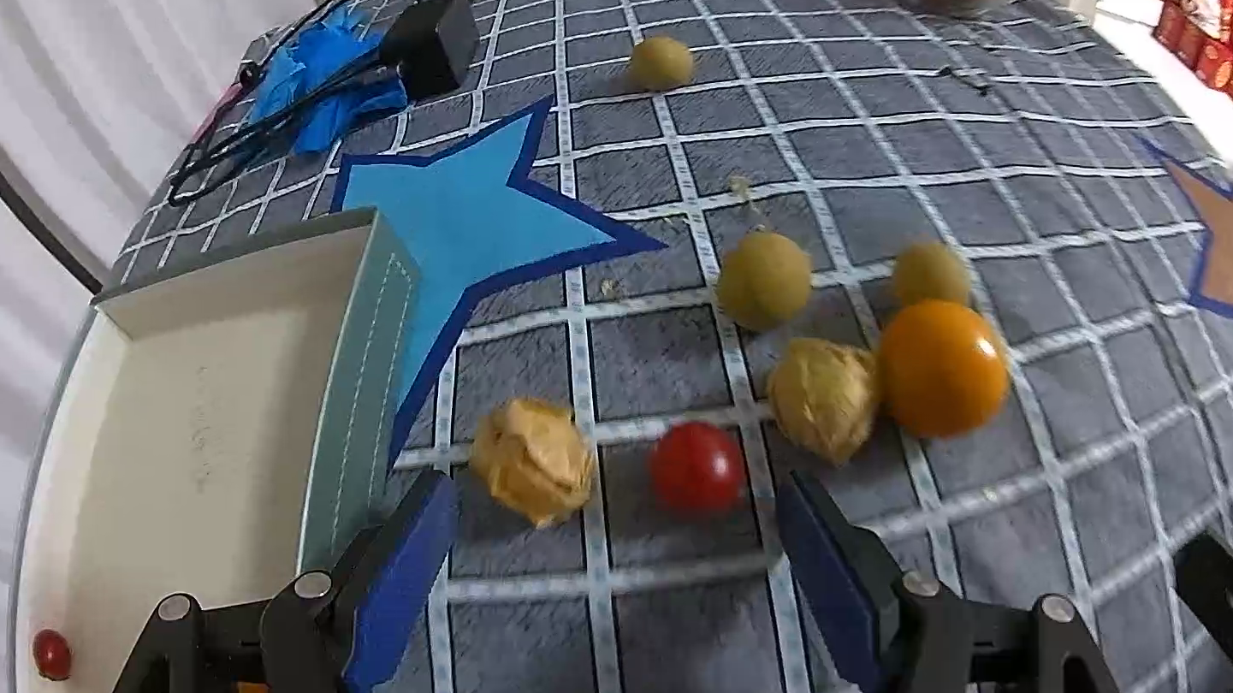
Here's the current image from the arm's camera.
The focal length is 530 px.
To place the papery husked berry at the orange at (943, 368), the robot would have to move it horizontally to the right in the image.
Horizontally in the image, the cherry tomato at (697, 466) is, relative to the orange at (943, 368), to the left.
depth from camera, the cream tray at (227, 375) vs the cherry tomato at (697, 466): farther
